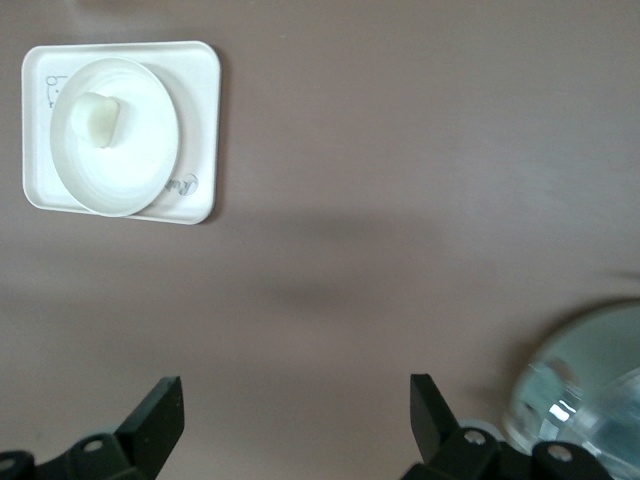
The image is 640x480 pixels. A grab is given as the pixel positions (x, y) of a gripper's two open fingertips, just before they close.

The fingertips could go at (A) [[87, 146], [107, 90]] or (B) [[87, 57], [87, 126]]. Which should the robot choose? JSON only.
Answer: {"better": "A", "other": "finger_hits_object"}

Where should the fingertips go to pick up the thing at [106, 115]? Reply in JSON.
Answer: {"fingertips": [[99, 86], [99, 155]]}

